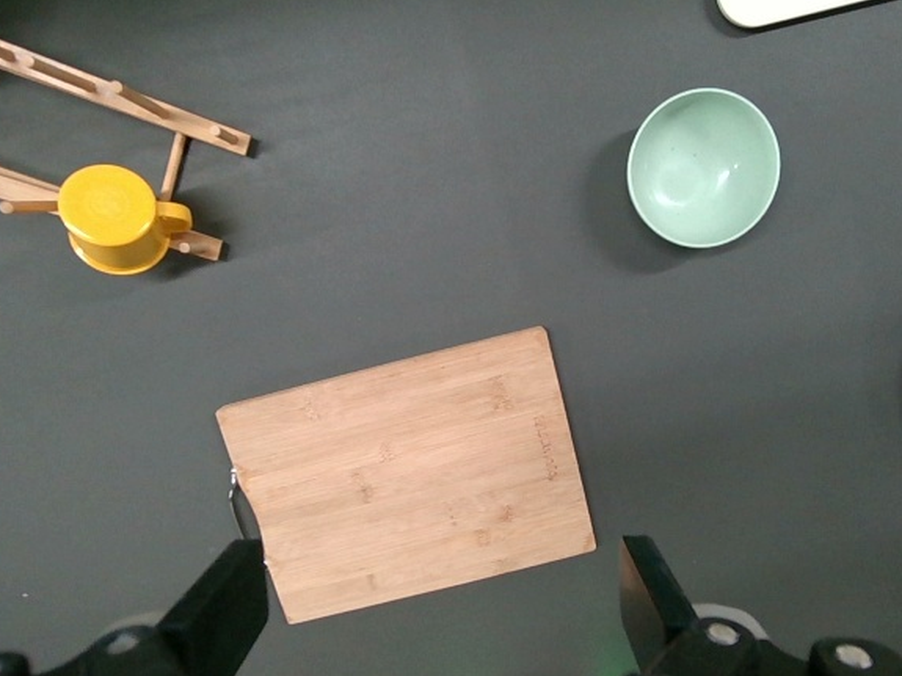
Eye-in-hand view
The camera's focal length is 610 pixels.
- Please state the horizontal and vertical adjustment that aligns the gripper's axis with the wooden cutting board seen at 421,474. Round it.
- 5 cm left, 10 cm down
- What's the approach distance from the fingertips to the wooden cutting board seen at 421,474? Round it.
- roughly 43 cm
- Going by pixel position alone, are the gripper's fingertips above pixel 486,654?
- yes
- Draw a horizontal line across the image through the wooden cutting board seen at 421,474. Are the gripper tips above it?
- no
